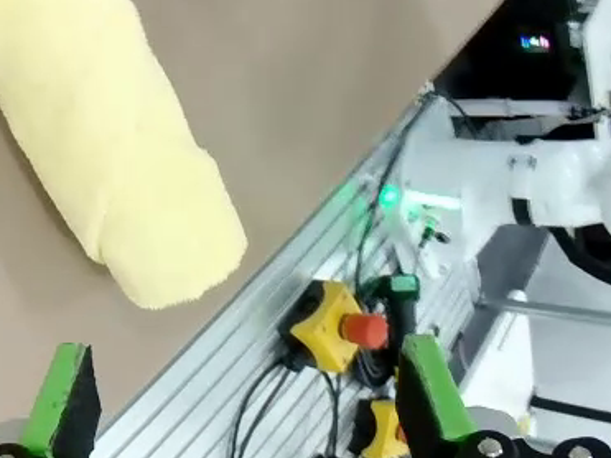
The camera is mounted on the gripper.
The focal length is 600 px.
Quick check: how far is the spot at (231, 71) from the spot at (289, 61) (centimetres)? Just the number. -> 6.0
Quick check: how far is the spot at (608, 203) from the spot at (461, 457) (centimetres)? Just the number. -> 63.6
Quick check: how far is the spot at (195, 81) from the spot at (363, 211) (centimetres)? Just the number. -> 44.5
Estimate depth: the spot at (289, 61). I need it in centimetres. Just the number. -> 43.3
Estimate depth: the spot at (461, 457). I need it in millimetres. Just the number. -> 100
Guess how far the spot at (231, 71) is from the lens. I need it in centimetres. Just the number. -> 39.0
